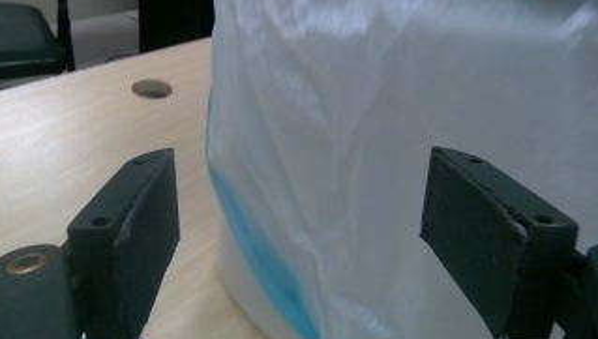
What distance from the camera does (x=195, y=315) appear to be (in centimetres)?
27.7

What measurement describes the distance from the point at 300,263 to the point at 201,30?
161.7cm

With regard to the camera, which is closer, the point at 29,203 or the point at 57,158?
the point at 29,203

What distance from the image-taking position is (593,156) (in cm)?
11.5

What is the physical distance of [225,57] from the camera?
164 mm

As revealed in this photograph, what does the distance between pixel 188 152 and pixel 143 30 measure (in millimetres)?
1281

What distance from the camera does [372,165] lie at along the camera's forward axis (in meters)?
0.137

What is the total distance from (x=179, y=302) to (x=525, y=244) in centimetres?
25.5

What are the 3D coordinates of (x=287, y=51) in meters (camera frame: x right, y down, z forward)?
(-0.004, -0.039, 0.134)

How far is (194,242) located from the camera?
32.5 cm

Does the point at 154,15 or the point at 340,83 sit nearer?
the point at 340,83

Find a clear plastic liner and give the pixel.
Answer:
[428, 113]

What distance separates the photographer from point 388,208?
5.63 inches

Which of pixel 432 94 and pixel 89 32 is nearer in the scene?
pixel 432 94

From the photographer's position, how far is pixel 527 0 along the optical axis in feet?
0.348

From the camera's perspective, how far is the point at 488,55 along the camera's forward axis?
4.38 inches

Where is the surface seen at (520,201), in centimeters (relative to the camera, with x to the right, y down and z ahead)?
(4.0, 0.6, 7.7)

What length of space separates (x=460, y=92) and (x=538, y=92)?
0.019m
